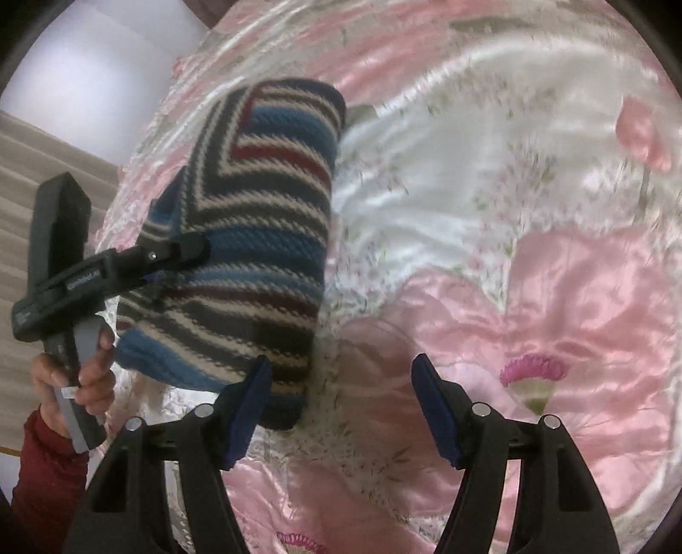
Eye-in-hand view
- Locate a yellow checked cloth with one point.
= No yellow checked cloth in this image.
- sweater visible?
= Yes.
